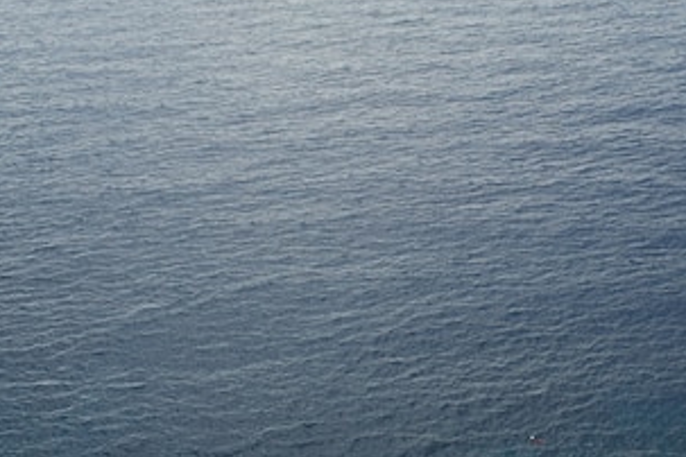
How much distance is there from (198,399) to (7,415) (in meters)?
13.4

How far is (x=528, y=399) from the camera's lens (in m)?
78.7

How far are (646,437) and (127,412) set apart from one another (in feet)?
120

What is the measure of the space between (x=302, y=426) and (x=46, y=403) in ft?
61.6

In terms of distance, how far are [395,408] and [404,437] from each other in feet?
10.1

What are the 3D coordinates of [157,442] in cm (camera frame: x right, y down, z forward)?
(-1275, 1473, 7708)

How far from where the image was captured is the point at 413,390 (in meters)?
80.2

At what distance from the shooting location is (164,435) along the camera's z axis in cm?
7760

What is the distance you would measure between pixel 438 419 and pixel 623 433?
12.9 metres

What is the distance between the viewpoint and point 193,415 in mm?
79373

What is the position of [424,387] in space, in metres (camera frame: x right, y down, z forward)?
(6.04, 11.66, 80.34)

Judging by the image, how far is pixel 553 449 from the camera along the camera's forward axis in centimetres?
7412

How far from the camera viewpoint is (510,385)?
80067mm

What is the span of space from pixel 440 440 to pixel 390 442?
3.43 meters

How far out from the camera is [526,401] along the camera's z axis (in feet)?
258

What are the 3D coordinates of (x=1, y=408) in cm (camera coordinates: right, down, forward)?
(-2453, 1288, 8069)

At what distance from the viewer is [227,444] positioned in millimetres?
76648

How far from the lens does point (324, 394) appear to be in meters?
80.5
